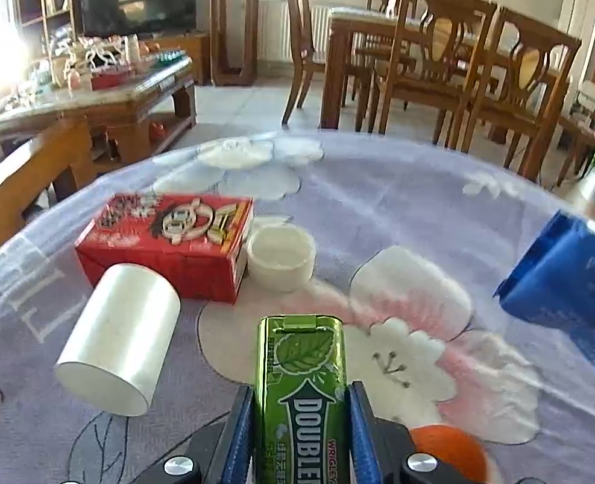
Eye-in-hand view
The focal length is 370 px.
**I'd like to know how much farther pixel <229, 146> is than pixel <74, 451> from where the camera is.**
Around 187 mm

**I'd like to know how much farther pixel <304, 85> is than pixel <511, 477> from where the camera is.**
Around 2349 mm

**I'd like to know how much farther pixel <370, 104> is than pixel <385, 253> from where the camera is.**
Around 1827 mm

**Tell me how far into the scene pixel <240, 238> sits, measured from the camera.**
Around 175 mm

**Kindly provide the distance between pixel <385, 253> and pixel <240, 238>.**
Around 85 mm

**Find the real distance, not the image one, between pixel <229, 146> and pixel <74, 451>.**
Around 247 mm

